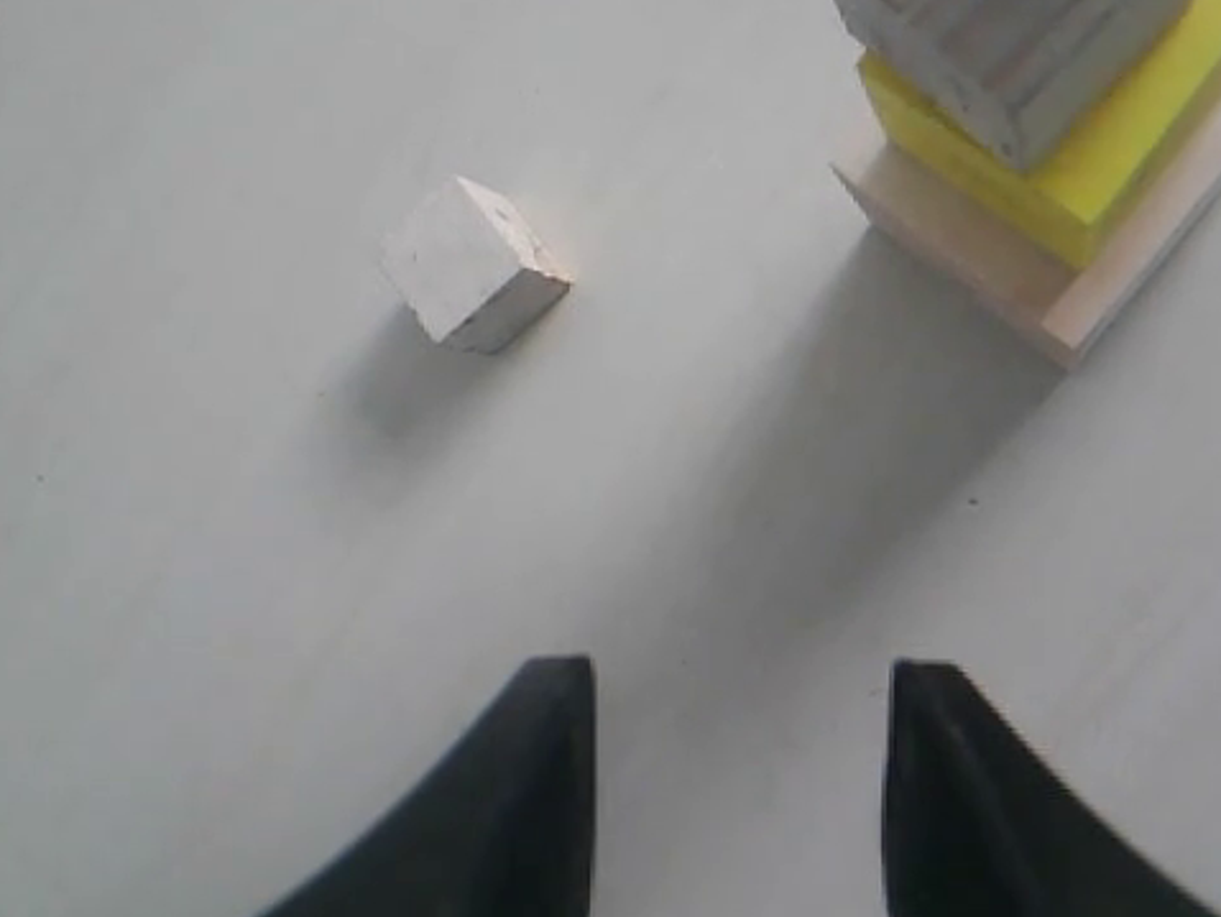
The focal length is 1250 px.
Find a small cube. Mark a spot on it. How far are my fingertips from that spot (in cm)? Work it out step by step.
Where the fingertips would meet: pixel (756, 753), depth ≈ 12.0 cm
Small cube: pixel (468, 264), depth ≈ 39.5 cm
Forward = object depth - fingertip depth = 39.5 - 12.0 = 27.5 cm
Right of the fingertips ≈ -8.6 cm
Down from the fingertips ≈ -8.0 cm
Total distance = √(forward² + right² + down²) = √(27.5² + (-8.6)² + (-8.0)²) = 29.9 cm
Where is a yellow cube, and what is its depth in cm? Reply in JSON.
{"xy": [1069, 205], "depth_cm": 25.3}
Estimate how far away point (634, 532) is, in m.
0.420
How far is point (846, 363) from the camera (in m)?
0.405
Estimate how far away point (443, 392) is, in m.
0.440
